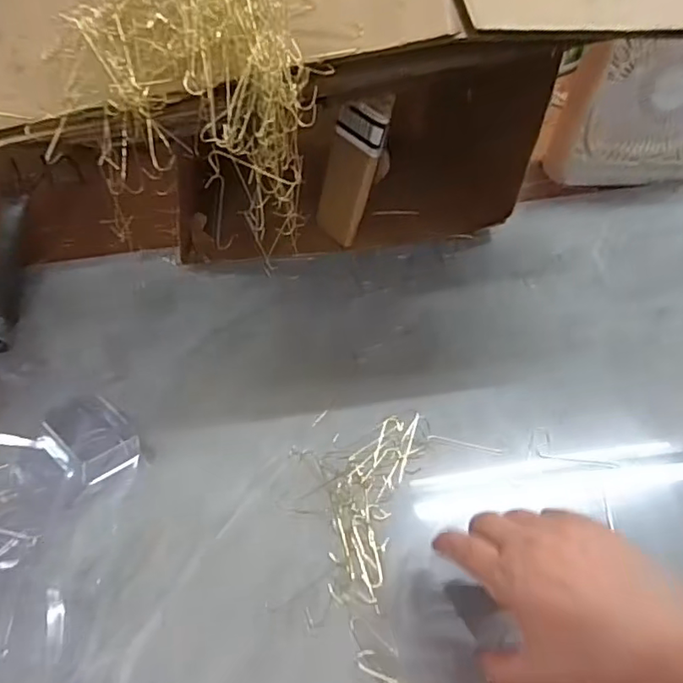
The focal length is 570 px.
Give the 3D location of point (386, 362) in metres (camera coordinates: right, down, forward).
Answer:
(0.035, 0.023, 0.529)

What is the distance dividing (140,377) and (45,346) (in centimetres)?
10.9

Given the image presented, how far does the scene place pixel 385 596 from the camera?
0.382 meters

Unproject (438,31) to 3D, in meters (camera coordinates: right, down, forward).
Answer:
(0.055, -0.191, 0.385)

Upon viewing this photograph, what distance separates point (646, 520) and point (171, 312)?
44.3cm

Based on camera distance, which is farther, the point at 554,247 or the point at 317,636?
the point at 554,247

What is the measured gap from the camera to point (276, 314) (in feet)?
1.813

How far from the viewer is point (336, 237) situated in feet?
2.097

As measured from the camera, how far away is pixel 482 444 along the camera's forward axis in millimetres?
478

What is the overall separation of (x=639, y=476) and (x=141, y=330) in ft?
1.462

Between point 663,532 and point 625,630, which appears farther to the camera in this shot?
point 663,532

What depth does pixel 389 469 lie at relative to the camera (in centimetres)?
45.3

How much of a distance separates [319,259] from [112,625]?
408mm

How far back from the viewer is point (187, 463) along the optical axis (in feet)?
1.454

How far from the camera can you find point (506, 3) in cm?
39.7

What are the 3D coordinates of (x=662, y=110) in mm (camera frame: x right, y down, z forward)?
(355, -257, 732)

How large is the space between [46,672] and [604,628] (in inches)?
12.99

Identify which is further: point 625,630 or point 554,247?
point 554,247

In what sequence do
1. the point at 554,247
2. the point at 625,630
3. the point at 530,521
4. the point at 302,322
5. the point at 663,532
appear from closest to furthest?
1. the point at 625,630
2. the point at 530,521
3. the point at 663,532
4. the point at 302,322
5. the point at 554,247

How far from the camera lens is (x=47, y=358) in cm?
50.5

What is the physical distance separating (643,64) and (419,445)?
0.512m

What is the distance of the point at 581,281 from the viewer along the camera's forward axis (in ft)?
2.020

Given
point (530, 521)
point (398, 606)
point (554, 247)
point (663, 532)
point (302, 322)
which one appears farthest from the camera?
point (554, 247)
